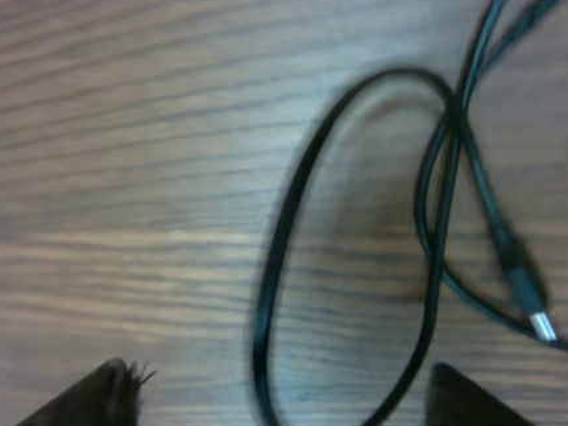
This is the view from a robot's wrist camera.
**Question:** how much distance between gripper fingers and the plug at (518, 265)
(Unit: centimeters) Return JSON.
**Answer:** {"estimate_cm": 12.3}

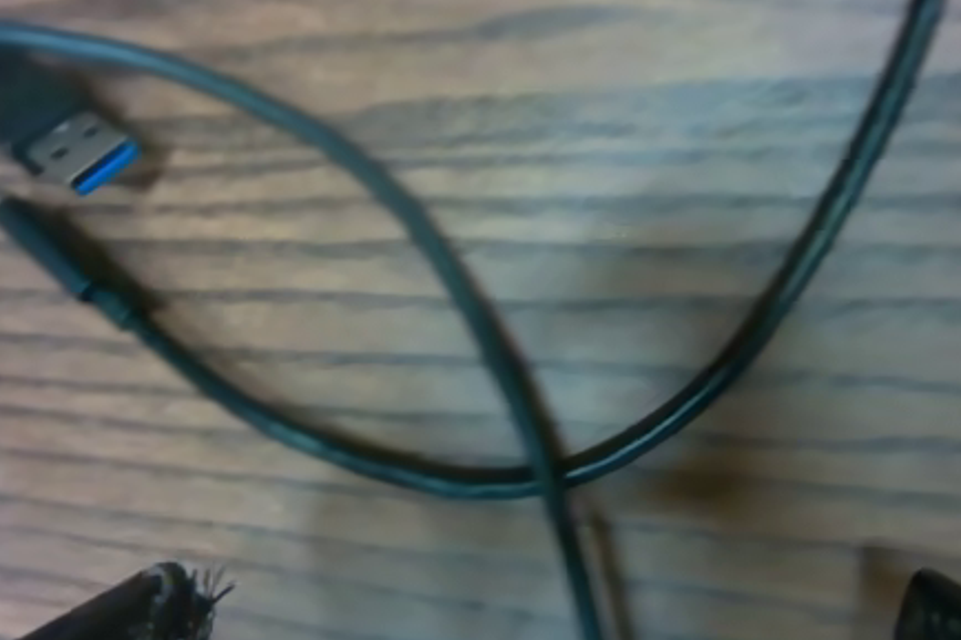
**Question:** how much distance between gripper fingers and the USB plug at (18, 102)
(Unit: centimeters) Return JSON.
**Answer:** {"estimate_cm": 13.4}

